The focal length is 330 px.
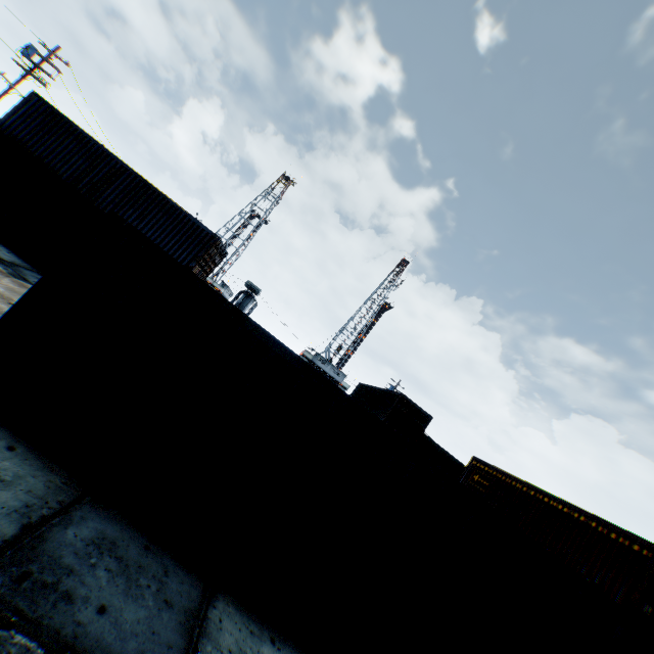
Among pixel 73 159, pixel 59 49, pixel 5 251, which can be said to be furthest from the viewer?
pixel 59 49

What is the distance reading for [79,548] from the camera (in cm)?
340

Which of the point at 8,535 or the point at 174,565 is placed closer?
the point at 8,535

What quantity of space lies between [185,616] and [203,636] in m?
0.28

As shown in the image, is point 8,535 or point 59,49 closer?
point 8,535

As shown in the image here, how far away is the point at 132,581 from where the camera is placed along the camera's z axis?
3.48 metres

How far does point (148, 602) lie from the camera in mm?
3406

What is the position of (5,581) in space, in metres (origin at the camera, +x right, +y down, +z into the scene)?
(-2.65, 2.10, 2.69)

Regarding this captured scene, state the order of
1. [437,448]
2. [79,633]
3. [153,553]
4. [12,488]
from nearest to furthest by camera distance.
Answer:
[79,633], [12,488], [153,553], [437,448]

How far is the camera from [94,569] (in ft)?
10.9

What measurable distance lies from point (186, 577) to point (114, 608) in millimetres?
1057

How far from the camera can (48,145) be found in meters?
16.9

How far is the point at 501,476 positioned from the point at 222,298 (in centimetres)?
2254

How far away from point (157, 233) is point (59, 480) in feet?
52.0

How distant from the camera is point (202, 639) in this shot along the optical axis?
11.4 feet

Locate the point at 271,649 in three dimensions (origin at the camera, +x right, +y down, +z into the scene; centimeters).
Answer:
(-68, 391, 397)

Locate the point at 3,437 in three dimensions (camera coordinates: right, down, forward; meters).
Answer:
(-3.96, 1.36, 4.00)

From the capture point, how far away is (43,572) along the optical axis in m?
2.96

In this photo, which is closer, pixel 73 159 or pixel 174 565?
pixel 174 565

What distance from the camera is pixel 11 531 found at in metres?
3.08

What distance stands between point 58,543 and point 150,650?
1.38 meters

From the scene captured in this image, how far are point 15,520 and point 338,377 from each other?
56.6 metres

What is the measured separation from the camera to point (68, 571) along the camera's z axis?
312 cm
